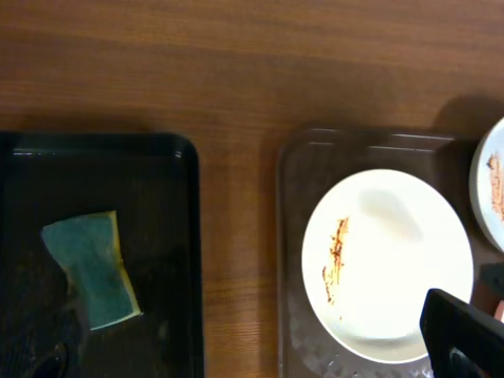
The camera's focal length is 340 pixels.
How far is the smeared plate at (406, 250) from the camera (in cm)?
35.7
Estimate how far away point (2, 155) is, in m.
0.299
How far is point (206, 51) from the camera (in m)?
0.368
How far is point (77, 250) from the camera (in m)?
0.272
